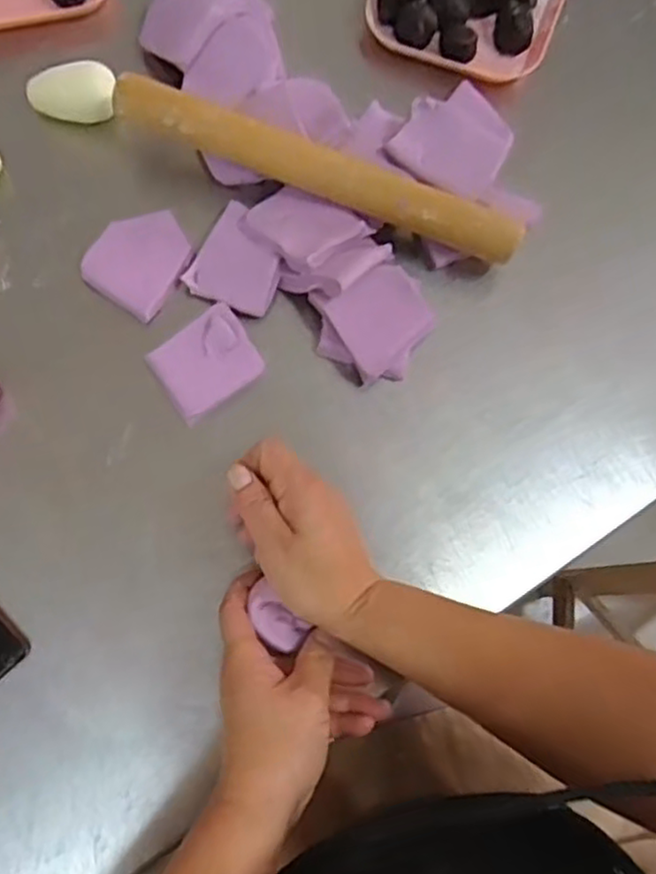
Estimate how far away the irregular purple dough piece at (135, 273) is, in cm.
50.1
